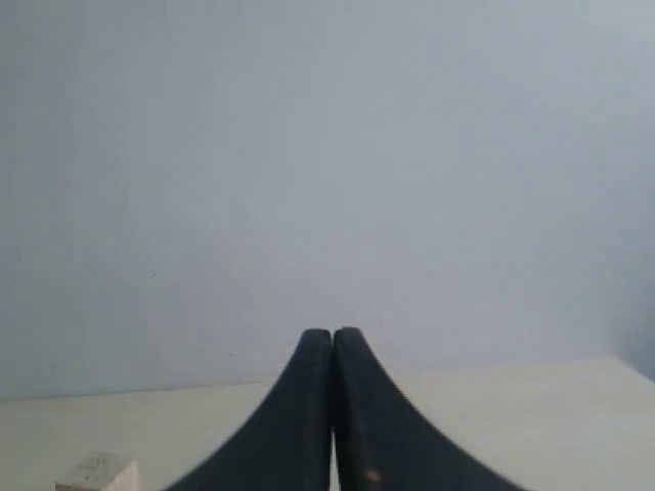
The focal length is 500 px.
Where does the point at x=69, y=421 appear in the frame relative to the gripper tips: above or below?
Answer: Below
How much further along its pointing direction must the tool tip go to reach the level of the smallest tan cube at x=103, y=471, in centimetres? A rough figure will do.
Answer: 26 centimetres
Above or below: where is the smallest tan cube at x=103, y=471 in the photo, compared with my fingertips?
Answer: Below
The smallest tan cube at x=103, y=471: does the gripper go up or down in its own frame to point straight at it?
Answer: Down
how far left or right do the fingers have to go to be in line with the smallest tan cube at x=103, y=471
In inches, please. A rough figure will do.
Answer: Left by 8 inches
